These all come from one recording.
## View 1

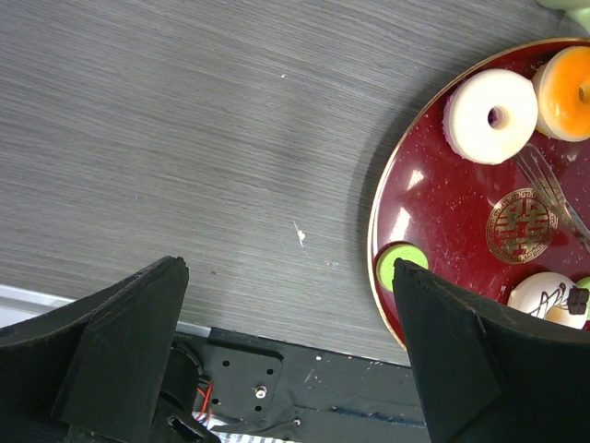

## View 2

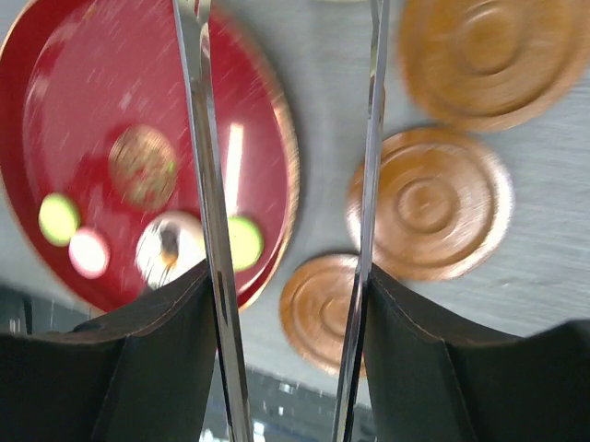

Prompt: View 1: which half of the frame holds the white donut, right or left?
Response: right

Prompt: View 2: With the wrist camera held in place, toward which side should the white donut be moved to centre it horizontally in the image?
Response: right

